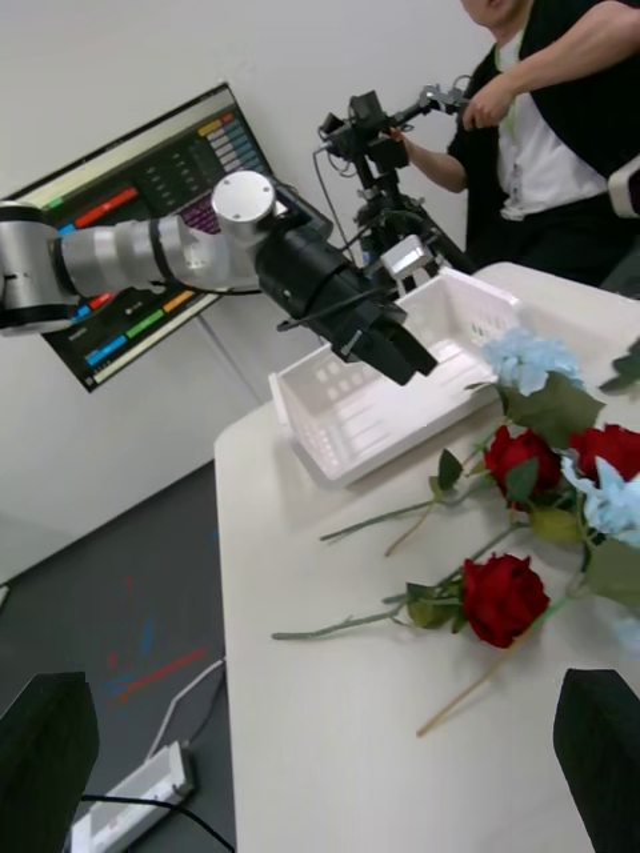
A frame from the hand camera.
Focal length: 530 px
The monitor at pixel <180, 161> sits 1913 mm from the camera.
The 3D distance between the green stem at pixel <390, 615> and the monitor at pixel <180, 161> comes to 1892 mm.
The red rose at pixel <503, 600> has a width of 76 mm.
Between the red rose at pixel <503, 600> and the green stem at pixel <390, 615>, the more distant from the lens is the green stem.
